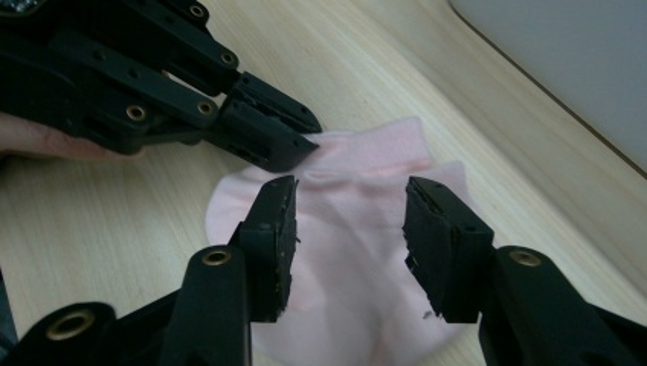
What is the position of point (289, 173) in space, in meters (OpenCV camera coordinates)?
(-0.015, -0.004, 0.145)

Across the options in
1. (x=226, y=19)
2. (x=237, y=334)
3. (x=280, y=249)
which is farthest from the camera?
(x=226, y=19)

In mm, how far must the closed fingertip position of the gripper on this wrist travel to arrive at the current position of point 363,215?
24

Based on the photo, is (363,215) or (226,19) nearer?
(363,215)

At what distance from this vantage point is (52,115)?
99 millimetres

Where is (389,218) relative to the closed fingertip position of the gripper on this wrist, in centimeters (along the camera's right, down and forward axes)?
(1.8, 0.8, 2.0)

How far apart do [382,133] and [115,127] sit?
10.3 cm

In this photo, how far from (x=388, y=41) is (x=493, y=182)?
94mm

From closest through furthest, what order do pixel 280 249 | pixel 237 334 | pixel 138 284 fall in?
pixel 237 334
pixel 280 249
pixel 138 284

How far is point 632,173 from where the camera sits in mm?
147

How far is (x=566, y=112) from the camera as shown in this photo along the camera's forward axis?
0.525ft

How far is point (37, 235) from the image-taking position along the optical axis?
153 mm

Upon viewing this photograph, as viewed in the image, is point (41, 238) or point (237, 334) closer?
point (237, 334)

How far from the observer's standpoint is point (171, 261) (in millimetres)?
145

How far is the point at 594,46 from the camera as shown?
0.428ft

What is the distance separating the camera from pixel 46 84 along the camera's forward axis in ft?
0.29

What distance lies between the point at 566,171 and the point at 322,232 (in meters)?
0.11

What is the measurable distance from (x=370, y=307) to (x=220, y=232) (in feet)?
0.23

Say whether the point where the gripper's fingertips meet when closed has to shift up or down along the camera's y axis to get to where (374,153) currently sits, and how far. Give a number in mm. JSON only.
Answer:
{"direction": "up", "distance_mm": 19}

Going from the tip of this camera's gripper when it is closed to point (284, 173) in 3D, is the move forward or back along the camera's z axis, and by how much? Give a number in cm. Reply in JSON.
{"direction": "forward", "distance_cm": 3.2}

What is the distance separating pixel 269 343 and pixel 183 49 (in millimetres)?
116

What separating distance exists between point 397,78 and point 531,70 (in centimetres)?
6.5

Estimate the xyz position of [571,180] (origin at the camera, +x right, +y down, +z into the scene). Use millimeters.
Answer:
(111, -1, 147)

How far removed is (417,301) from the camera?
129mm

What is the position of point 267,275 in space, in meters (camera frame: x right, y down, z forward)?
(-0.012, 0.019, 0.069)

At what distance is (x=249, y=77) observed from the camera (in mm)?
129
